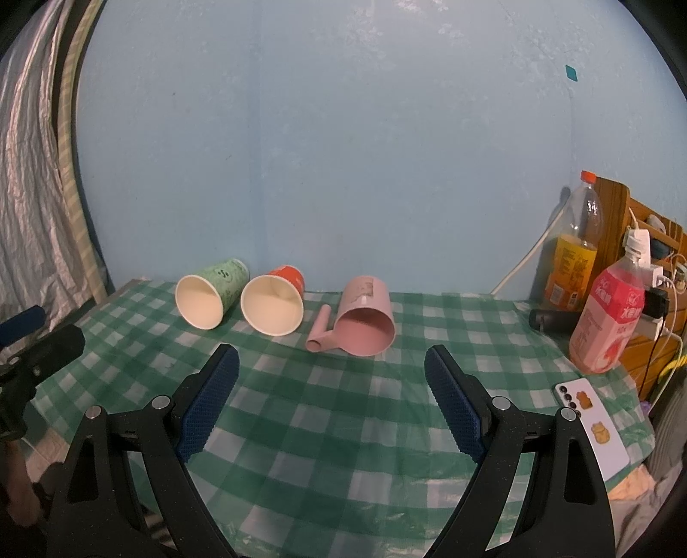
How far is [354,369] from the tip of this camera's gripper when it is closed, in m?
0.193

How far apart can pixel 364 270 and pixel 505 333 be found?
263mm

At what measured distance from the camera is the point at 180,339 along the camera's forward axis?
34.1 cm

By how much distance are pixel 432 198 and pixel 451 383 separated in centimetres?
36.3

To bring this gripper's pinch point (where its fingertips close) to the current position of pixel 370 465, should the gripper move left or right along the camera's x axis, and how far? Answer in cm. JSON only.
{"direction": "right", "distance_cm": 3.2}

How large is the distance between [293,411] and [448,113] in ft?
1.489

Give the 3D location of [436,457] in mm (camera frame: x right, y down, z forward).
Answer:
(95, 165, 191)

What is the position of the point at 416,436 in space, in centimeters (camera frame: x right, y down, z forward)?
(8.1, 15.3, 21.6)

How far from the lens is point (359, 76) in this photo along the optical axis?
314mm

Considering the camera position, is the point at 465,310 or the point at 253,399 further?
the point at 465,310

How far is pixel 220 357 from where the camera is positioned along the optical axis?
0.311 ft

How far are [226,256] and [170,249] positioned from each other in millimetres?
145

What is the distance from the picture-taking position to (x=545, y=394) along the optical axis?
22.9 cm

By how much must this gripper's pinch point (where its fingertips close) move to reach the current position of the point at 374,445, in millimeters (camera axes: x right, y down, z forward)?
(37, 119, 82)

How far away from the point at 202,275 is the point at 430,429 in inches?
13.76

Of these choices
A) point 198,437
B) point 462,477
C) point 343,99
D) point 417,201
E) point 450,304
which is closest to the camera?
point 198,437

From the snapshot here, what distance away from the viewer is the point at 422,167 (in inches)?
14.47

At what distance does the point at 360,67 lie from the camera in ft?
1.003

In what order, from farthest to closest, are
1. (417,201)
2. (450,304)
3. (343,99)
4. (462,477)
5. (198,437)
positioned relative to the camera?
(450,304) → (417,201) → (343,99) → (462,477) → (198,437)

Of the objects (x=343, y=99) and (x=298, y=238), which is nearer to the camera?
(x=343, y=99)

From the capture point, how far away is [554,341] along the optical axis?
0.310m

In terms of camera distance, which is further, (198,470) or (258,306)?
(258,306)

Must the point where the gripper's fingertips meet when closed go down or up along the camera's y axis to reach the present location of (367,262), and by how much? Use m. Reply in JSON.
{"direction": "up", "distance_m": 0.064}

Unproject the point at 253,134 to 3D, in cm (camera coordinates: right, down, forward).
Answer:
(-13.2, -23.6, 37.4)

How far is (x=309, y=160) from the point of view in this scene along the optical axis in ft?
1.267

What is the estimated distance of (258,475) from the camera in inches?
7.03

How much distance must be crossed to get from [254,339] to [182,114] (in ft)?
1.396
